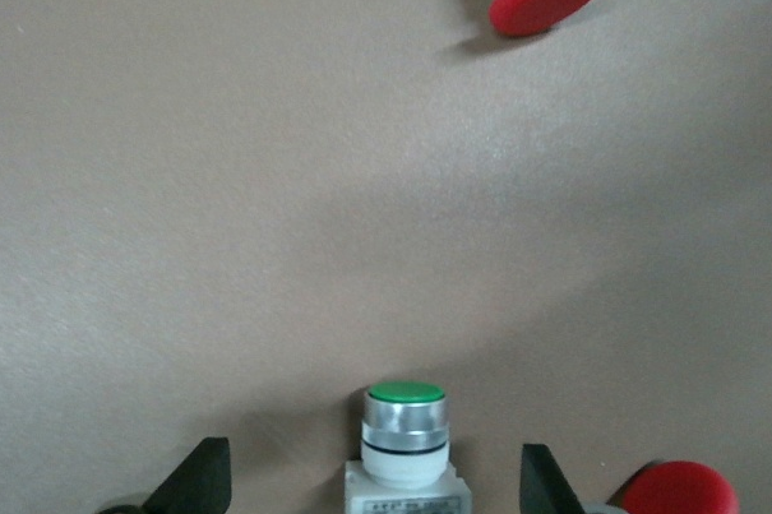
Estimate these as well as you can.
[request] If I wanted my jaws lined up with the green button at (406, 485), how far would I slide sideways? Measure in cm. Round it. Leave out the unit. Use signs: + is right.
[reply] +1
